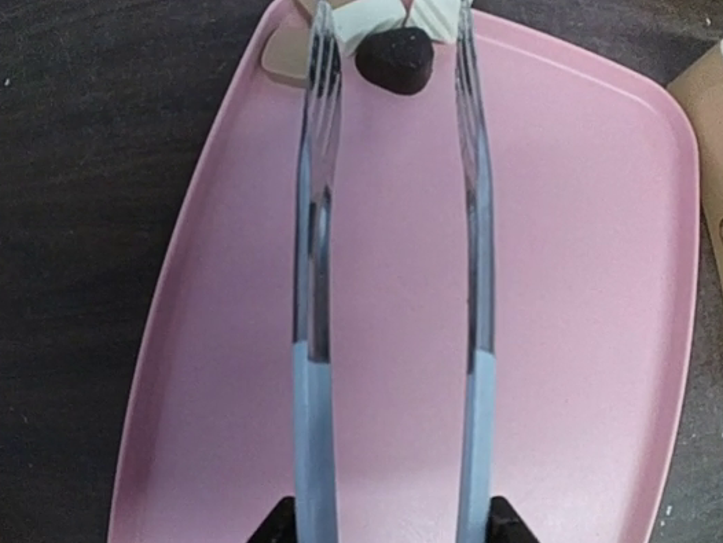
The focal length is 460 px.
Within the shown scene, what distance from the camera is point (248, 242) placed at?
178 millimetres

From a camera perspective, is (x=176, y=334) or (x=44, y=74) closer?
(x=176, y=334)

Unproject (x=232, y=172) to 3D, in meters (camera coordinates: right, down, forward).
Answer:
(-0.053, -0.040, 0.182)

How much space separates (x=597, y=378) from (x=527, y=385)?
0.03 metres

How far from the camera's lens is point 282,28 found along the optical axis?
184 mm

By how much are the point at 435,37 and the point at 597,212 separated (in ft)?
0.35

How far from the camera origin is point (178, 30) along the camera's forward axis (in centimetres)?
19.7

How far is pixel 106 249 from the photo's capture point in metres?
0.18

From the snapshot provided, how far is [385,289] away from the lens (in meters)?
0.18

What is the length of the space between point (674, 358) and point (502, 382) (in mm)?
86

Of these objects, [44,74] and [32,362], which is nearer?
[32,362]

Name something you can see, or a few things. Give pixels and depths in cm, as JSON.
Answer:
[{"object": "whitish square", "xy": [440, 8], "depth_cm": 17.8}]

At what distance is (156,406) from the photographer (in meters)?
0.16

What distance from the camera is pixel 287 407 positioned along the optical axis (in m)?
0.17

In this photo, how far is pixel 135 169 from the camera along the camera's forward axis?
7.19 inches

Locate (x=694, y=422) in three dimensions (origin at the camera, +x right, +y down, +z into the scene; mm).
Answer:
(161, 73, 175)

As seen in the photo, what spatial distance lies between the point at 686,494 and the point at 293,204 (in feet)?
0.75
